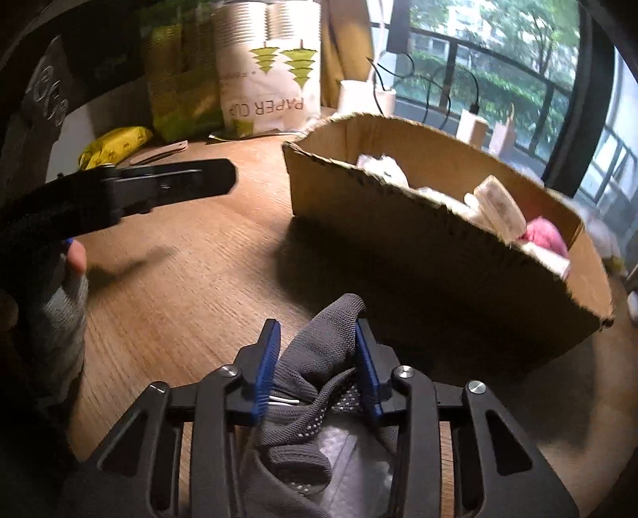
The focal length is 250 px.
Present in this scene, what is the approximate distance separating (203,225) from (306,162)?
10.8cm

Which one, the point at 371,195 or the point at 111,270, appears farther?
the point at 111,270

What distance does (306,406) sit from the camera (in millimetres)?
86

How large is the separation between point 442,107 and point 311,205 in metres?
1.811

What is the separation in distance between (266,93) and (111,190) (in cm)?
28.8

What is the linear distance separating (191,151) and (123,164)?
5.23 inches

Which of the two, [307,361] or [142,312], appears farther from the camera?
[142,312]

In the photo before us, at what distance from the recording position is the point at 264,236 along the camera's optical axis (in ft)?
0.619

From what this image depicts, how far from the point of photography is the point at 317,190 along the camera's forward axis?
16.1 centimetres

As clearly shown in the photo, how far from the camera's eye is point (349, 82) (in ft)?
1.063

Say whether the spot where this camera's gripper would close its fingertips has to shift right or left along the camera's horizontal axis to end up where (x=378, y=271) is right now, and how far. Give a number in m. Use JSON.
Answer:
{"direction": "right", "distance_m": 0.043}

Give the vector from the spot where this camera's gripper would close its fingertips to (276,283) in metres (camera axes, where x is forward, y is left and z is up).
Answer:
(0.032, 0.027, 0.021)

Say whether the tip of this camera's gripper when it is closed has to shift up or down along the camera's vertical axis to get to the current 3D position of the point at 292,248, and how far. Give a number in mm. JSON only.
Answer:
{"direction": "up", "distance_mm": 45}

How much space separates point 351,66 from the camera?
12.96 inches

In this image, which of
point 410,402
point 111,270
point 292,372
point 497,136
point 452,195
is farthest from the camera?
point 497,136

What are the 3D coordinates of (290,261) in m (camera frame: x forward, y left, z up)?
(0.173, 0.018, -0.001)

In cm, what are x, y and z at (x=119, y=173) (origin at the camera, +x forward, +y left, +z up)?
(6.7, 7.5, 3.3)

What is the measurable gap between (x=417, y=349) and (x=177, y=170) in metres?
0.158

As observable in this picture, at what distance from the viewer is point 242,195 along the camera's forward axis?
0.732 feet

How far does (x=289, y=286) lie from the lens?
0.159m

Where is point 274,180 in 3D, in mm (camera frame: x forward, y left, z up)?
(240, 41, 82)

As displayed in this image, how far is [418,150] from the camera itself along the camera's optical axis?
0.687 feet

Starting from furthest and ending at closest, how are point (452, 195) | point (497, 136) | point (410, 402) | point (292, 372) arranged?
point (497, 136)
point (452, 195)
point (292, 372)
point (410, 402)

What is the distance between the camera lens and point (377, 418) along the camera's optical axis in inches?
2.43

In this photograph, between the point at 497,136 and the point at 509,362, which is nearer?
the point at 509,362

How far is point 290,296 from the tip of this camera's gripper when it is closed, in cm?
3.4

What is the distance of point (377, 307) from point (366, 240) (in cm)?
4.8
